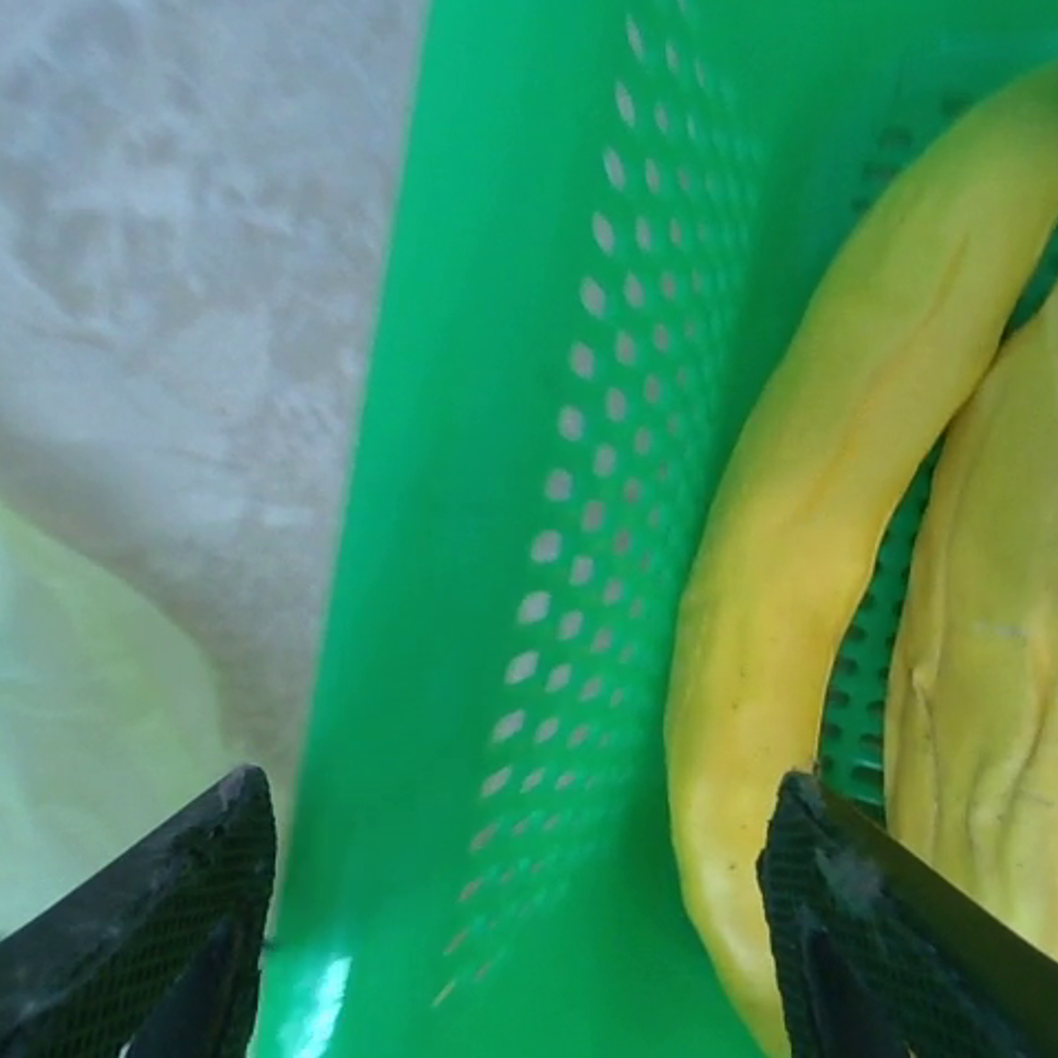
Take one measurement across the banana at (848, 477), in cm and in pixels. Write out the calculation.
True size ≈ 13.6 cm
Edge pixels: (699, 933), (968, 115)
Size in pixels = √((968 − 699)² + (933 − 115)²) = 861 px
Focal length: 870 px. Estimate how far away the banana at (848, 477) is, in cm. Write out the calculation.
Distance from the camera = focal length × true size / size in pixels = 870 × 13.6 / 861 = 13.7 cm
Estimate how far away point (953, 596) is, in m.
0.131
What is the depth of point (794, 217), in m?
0.151
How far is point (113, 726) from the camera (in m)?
0.213
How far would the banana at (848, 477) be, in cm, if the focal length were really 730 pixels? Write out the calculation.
Distance from the camera = focal length × true size / size in pixels = 730 × 13.6 / 861 = 11.5 cm
